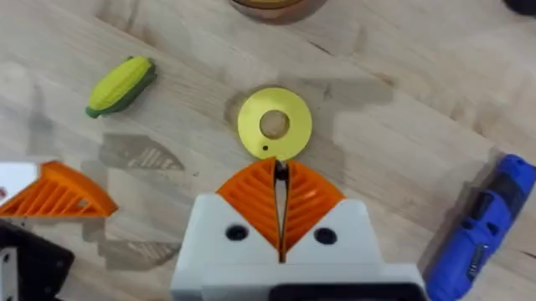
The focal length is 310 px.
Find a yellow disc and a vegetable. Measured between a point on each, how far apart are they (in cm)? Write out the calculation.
Yellow disc: pixel (274, 124), depth ≈ 37.4 cm
Vegetable: pixel (121, 84), depth ≈ 33.7 cm
Offset across the image ≈ 17.3 cm
Depth offset = 37.4 - 33.7 = 3.7 cm
Distance = √(offset across the image² + depth offset²) = √(17.3² + 3.7²) = 17.7 cm
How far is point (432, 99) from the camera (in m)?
0.375
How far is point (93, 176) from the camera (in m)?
0.385
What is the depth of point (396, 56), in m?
0.365
